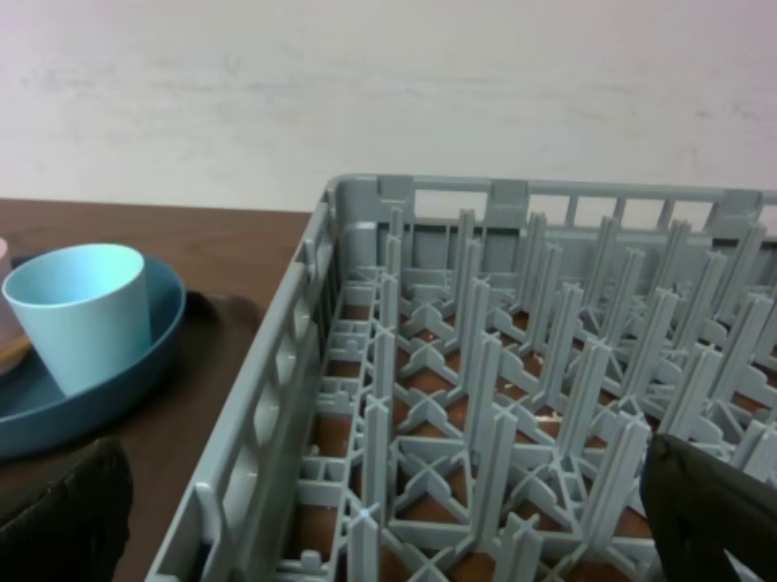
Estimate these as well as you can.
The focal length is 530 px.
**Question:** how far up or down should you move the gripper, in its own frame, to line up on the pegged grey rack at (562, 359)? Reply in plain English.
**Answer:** It's 109 millimeters down.

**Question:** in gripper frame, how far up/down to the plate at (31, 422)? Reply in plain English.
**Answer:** The up/down offset of the plate at (31, 422) from the tool axis, in the tool frame, is 108 millimeters down.

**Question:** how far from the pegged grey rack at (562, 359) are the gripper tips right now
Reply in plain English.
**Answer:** I estimate 269 millimeters.

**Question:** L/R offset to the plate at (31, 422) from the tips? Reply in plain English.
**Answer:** 183 millimeters left.

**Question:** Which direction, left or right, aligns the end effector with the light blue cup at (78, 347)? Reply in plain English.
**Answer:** Left, I think.

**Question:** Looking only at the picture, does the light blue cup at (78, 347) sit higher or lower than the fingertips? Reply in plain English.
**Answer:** In the picture, the light blue cup at (78, 347) appears higher than the fingertips.

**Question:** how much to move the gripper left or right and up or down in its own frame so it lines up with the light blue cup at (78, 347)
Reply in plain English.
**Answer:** The gripper should go 169 millimeters left and 82 millimeters down.

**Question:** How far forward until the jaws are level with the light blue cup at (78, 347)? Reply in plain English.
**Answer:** It's 183 millimeters.

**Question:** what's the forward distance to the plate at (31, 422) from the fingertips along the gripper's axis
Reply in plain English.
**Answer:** Roughly 149 millimeters ahead of the tips.

